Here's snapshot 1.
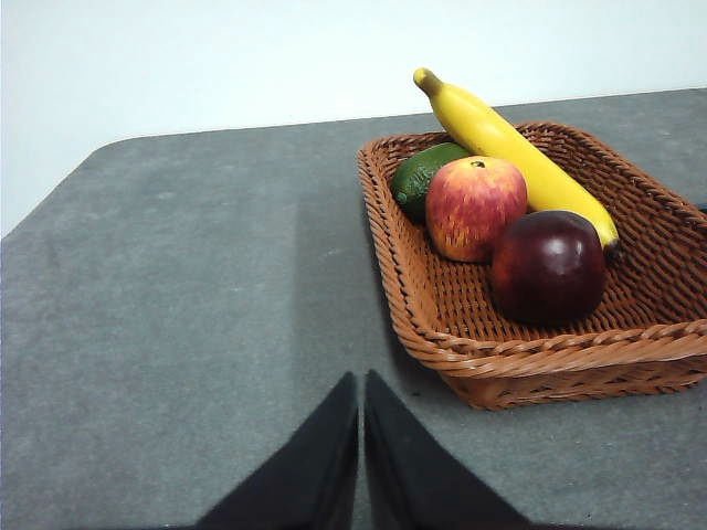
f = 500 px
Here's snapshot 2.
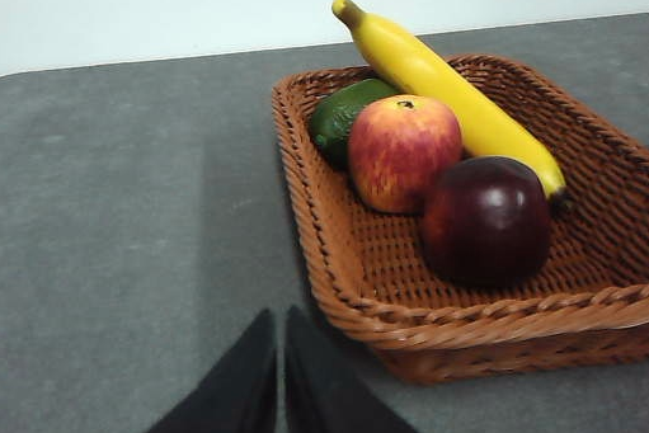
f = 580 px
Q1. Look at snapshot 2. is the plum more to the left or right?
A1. Right.

